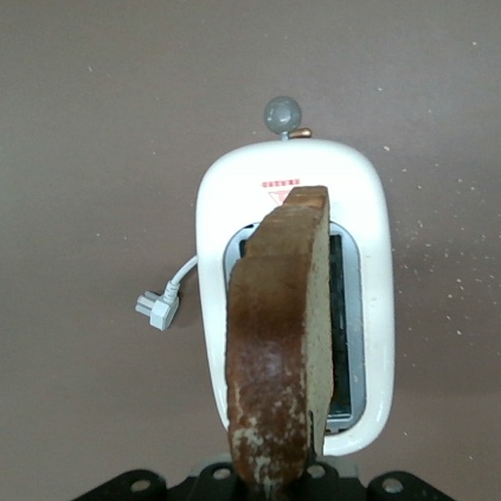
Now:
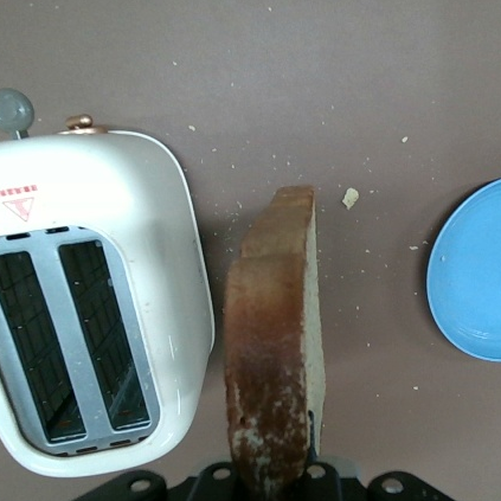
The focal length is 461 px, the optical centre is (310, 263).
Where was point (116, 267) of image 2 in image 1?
[351, 262]
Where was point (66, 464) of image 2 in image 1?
hidden
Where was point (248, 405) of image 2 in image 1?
on the gripper
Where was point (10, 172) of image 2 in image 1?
[278, 166]
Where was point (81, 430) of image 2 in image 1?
hidden
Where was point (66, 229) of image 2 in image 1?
hidden
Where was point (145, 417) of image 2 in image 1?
[345, 410]
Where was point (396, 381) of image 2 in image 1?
out of view
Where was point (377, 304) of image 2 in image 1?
out of view
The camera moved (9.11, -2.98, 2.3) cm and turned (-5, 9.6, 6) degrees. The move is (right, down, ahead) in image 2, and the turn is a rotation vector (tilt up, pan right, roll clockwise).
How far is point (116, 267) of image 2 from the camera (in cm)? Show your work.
Same point in image 1: (351, 262)
Lens distortion: small
Corrected for the turn = (351, 262) rotated by (5, -9.6, -6) degrees = (271, 221)
Shift in x = 271 − 116 = 155 px
Pixels from centre = 271 − 310 = -39 px
Depth = (focal length × move right − pixels from centre × move ahead) / shift = (461 × 9.11 − (-39) × 2.3) / 155 = (4199.71 − (-89.7)) / 155 = 4289.41 / 155 = 27.7 cm
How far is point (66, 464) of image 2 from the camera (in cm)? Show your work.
Same point in image 1: hidden, so can't triangulate
Depth by eye ≈ 30.0 cm
